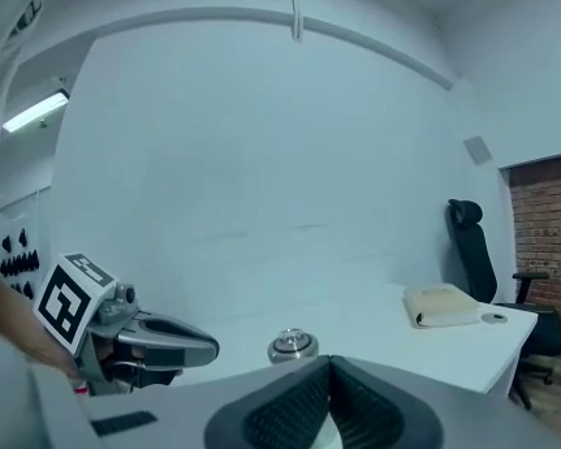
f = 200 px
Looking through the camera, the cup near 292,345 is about 17 centimetres away.
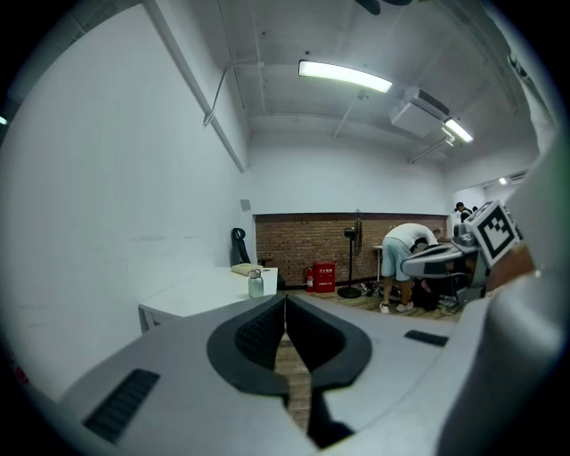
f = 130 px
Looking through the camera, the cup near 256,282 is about 61 centimetres away.
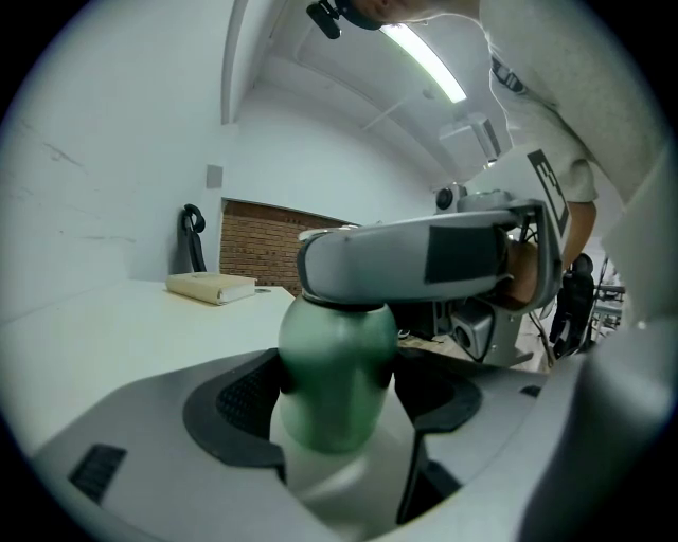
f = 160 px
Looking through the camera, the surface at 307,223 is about 201 centimetres away.
